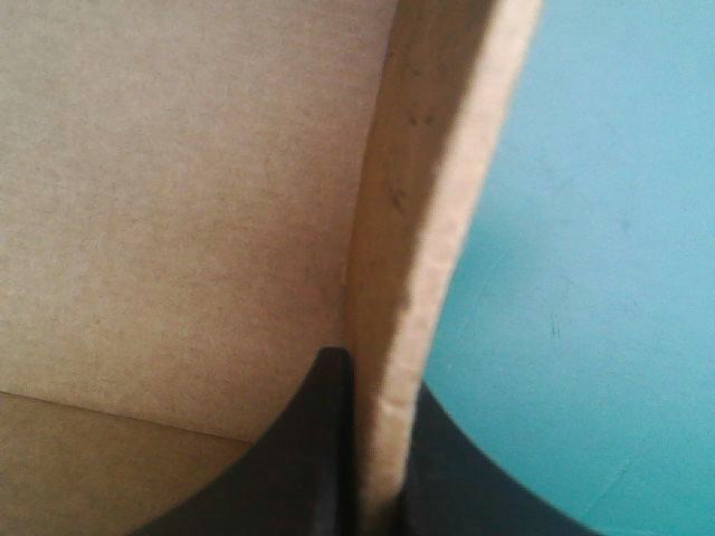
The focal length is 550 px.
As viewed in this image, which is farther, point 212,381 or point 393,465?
point 212,381

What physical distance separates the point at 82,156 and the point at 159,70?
3.4cm

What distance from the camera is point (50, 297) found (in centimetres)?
17.1

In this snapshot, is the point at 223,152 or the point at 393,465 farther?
the point at 223,152

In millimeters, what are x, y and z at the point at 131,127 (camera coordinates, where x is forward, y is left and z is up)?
(158, 64, 33)

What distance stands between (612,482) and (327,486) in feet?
0.487

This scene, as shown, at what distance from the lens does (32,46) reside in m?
0.154

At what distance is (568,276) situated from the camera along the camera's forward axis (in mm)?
167

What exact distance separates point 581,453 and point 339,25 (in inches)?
5.95

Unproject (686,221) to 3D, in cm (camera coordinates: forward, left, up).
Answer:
(16.2, -9.6, 0.6)

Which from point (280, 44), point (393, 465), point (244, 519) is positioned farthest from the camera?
point (280, 44)

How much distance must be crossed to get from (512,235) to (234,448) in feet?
0.358

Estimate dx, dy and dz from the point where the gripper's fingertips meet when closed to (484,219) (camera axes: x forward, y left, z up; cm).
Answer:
(4.2, -3.7, 3.9)

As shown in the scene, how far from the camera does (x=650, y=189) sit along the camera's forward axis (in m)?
0.161

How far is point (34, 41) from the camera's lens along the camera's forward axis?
0.504 feet

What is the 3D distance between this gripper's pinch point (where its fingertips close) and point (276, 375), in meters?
0.059

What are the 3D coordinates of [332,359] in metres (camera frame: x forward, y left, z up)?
(0.110, 0.005, -0.023)

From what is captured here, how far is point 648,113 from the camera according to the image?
15.6 centimetres

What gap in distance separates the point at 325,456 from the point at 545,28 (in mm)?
129

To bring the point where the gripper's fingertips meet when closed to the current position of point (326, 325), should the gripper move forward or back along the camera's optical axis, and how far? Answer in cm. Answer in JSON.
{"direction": "forward", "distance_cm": 4.7}

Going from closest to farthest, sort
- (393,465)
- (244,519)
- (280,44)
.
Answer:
1. (244,519)
2. (393,465)
3. (280,44)

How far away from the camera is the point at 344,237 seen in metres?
0.164

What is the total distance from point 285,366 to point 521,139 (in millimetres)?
99

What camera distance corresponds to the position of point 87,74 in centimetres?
15.5

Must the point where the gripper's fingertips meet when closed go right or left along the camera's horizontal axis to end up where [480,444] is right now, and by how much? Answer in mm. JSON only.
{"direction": "right", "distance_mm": 39}

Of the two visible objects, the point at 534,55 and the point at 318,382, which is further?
the point at 534,55

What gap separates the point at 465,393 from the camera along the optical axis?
176 mm
